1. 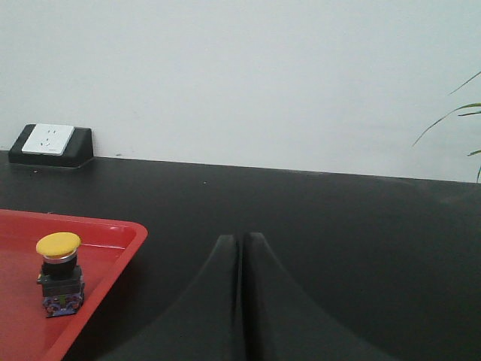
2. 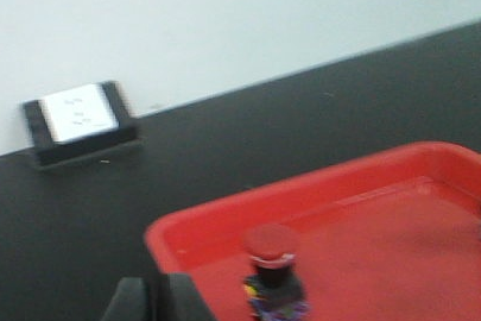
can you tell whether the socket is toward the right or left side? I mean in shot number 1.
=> Left.
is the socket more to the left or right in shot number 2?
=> Left.
